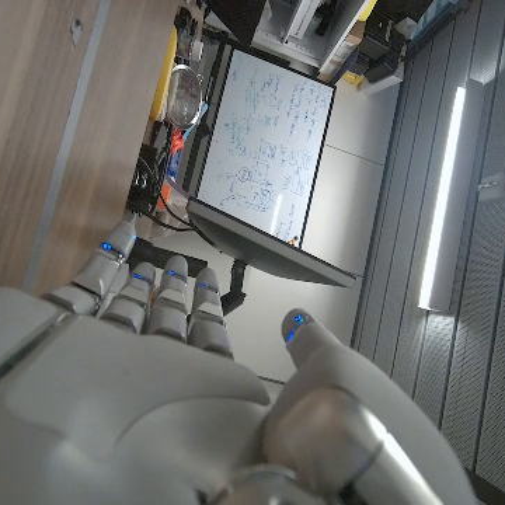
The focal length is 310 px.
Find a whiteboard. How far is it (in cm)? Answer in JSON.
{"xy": [260, 167], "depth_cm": 210.3}
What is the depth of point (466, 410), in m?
1.431
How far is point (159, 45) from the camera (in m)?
0.483
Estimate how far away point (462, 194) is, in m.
1.704
